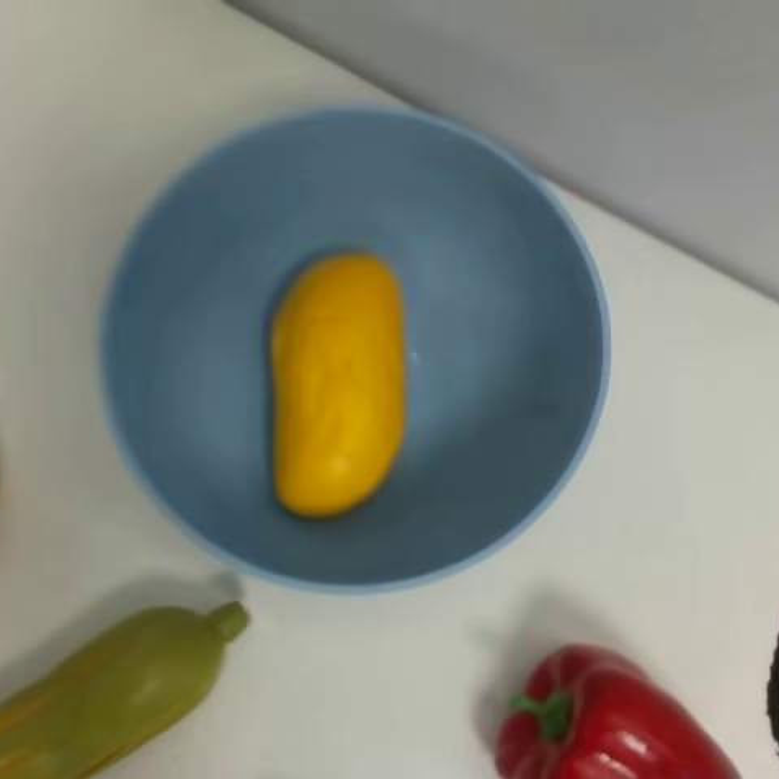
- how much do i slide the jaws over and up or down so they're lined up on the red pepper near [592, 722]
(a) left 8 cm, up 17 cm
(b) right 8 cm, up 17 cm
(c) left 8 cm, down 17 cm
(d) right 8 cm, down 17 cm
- (d) right 8 cm, down 17 cm
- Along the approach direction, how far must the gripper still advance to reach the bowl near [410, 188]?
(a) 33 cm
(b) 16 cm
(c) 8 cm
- (a) 33 cm
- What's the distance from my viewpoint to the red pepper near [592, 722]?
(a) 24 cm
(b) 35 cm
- (b) 35 cm
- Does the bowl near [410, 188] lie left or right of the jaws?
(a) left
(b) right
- (b) right
